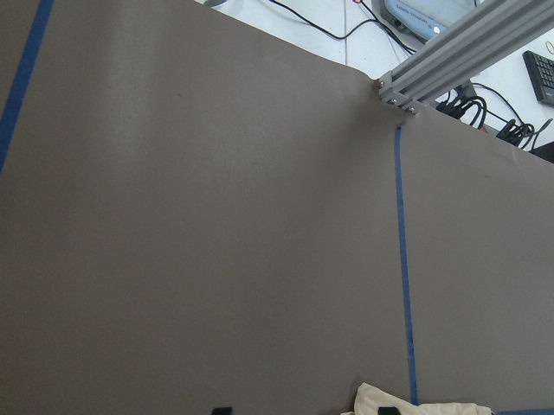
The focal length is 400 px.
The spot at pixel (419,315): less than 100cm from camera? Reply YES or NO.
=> YES.
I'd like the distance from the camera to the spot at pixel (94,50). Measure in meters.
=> 0.341m.
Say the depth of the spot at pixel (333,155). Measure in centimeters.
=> 44.9cm.
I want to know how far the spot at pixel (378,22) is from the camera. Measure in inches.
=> 29.6in.
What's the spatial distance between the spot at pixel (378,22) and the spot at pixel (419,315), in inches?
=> 22.1in.
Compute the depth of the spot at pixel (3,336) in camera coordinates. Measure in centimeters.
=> 25.6cm.
